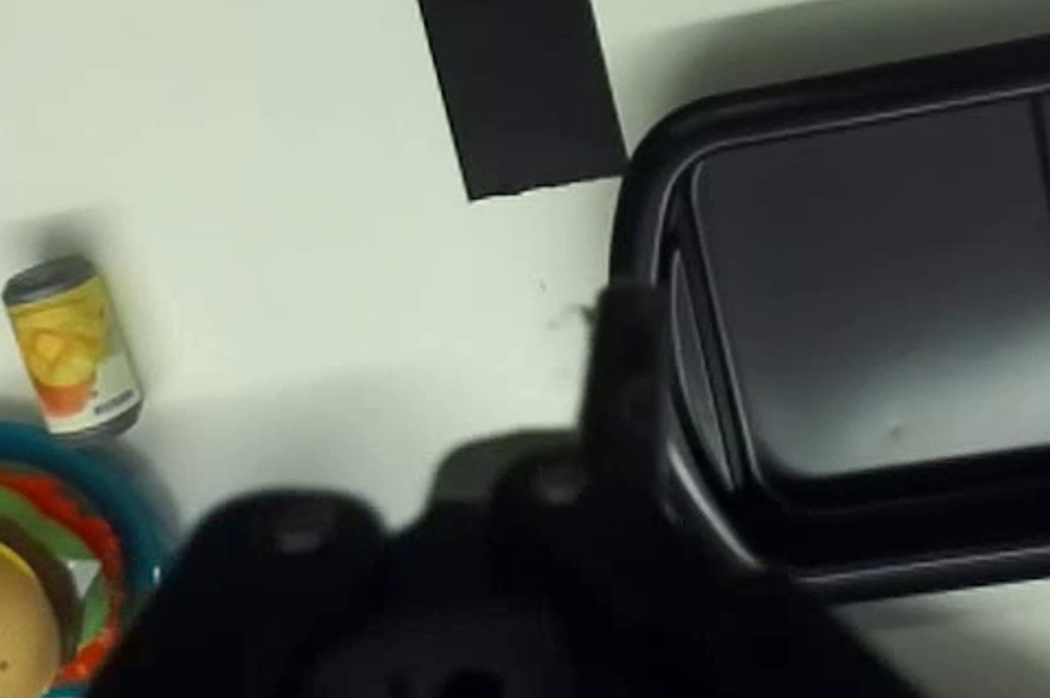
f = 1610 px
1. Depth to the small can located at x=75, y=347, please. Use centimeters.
49.5 centimeters
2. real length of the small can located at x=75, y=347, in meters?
0.058 meters
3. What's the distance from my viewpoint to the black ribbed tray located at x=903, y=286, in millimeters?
472 millimeters
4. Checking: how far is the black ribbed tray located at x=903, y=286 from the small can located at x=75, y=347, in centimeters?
25.3 centimeters
